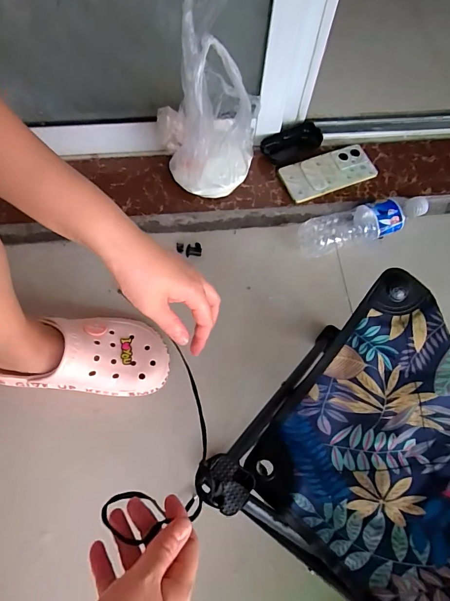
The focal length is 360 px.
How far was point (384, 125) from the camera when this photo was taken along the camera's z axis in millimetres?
672

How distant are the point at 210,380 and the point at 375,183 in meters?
0.438

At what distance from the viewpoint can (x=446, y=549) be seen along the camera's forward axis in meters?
0.313

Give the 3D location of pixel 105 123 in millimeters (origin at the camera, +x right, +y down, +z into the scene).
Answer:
(-192, -284, 579)

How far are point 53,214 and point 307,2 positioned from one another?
43.8 cm

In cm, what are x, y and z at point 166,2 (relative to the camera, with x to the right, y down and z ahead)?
(-6.9, -35.4, 42.9)

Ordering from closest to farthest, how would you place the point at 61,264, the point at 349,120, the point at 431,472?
the point at 431,472, the point at 61,264, the point at 349,120

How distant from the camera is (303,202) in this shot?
0.607 meters

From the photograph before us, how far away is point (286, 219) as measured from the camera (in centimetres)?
62.1

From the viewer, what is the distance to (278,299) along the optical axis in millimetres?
580

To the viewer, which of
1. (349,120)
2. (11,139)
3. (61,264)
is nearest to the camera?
(11,139)

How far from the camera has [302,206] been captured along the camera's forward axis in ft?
1.999

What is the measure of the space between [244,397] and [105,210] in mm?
332

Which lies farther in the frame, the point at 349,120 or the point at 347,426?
the point at 349,120

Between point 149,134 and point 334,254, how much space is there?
0.366 meters

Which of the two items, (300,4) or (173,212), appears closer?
(300,4)

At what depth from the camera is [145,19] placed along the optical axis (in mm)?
446

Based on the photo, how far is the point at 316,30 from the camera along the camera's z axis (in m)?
0.505

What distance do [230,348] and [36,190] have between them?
352mm

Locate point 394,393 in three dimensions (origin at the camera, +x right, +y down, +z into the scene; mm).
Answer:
(166, 91, 352)

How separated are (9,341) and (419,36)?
69.23 inches

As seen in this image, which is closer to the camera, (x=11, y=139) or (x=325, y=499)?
(x=11, y=139)

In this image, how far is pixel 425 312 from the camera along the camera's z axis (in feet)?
1.202
